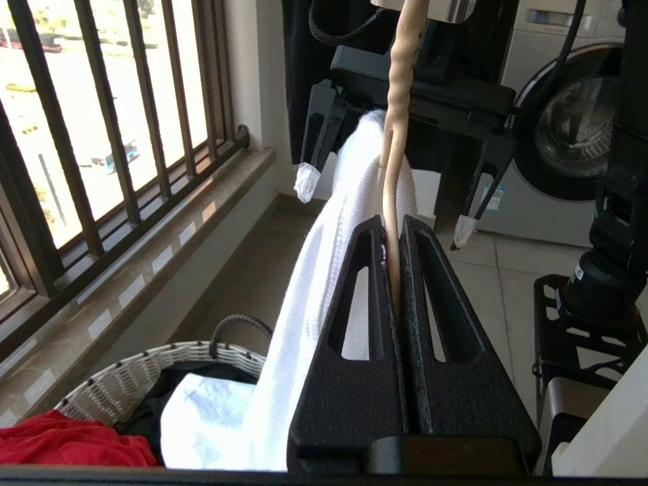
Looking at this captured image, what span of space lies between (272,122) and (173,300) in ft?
2.32

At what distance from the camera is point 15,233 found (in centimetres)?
72.8

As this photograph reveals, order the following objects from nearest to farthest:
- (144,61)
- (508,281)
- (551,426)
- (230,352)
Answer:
(551,426) < (230,352) < (144,61) < (508,281)

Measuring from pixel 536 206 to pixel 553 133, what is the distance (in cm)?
25.5

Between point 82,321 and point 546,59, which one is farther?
point 546,59

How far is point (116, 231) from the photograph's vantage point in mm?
984

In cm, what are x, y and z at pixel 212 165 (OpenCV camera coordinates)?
(-32.0, -22.3, 129.5)

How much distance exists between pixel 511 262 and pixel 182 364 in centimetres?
119.7

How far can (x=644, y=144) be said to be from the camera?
16.65 inches

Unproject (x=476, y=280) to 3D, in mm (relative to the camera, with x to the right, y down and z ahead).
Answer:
(501, 123, 1408)

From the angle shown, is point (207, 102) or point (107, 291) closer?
point (107, 291)

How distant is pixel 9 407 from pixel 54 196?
369 mm

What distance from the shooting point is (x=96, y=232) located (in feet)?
2.91

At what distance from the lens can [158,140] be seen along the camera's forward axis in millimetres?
1075

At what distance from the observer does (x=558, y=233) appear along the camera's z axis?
5.053ft

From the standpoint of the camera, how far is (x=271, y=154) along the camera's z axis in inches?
59.80

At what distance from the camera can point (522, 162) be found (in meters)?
1.43

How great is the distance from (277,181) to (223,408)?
3.701 ft

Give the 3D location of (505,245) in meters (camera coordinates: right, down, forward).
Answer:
(0.669, 0.009, 1.575)

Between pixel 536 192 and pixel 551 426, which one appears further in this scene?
pixel 536 192

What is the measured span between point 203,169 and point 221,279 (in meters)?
0.33

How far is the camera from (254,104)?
4.660ft

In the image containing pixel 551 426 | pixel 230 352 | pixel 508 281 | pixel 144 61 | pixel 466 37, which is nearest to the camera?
pixel 466 37
